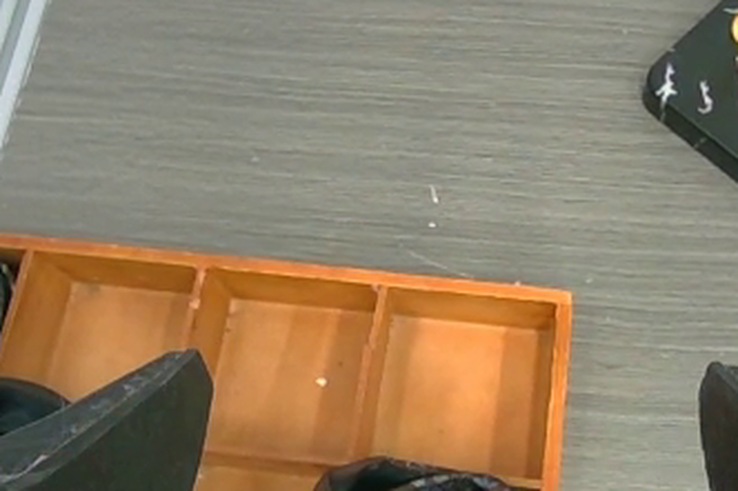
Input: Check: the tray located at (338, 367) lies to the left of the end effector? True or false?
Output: true
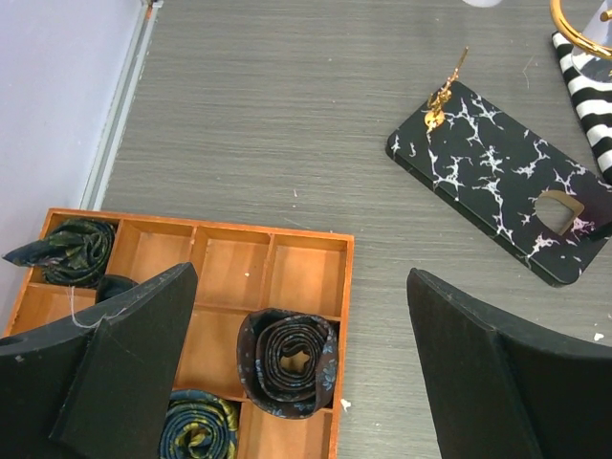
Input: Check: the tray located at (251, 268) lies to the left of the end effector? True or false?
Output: true
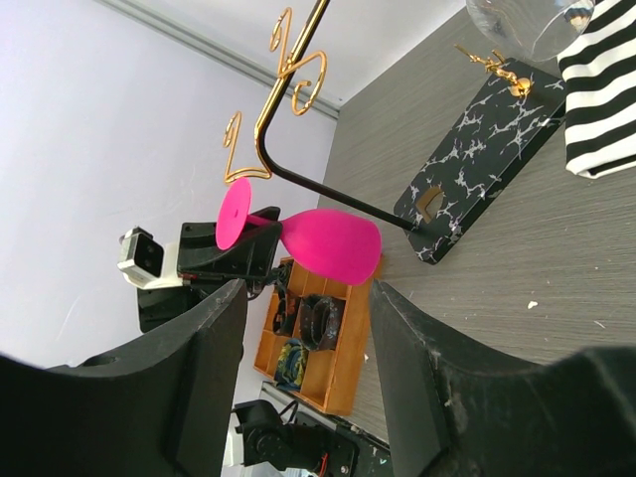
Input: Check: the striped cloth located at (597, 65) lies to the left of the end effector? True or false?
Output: false
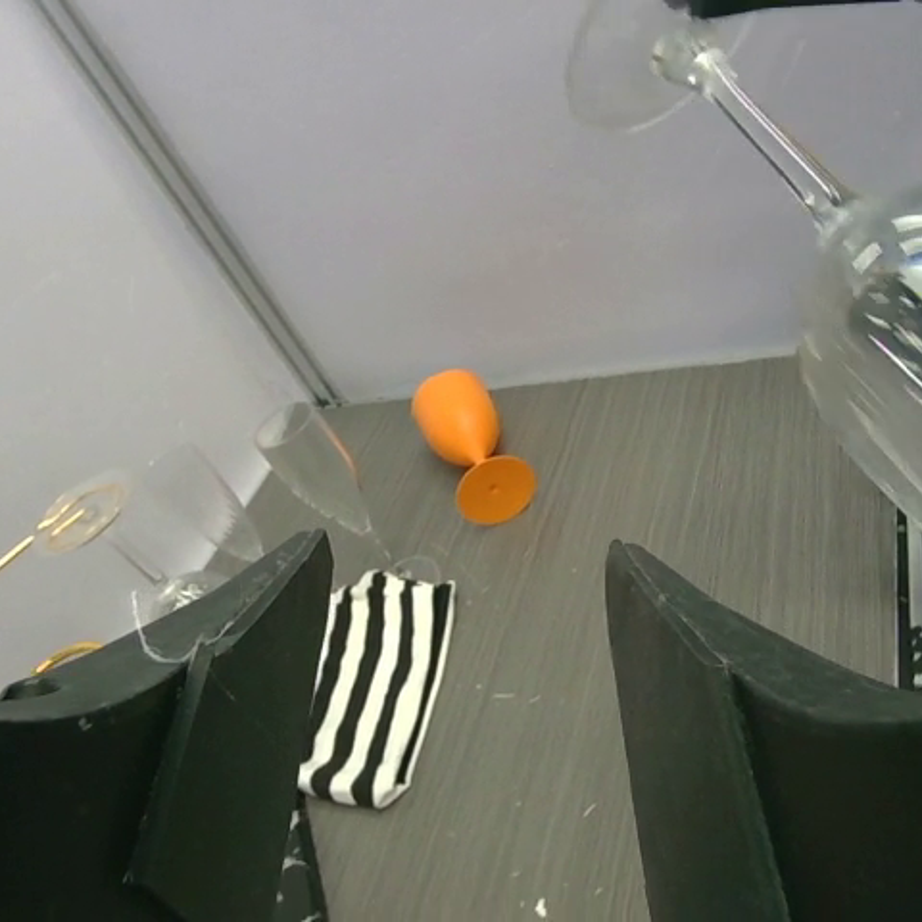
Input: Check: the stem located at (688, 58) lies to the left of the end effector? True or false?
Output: false
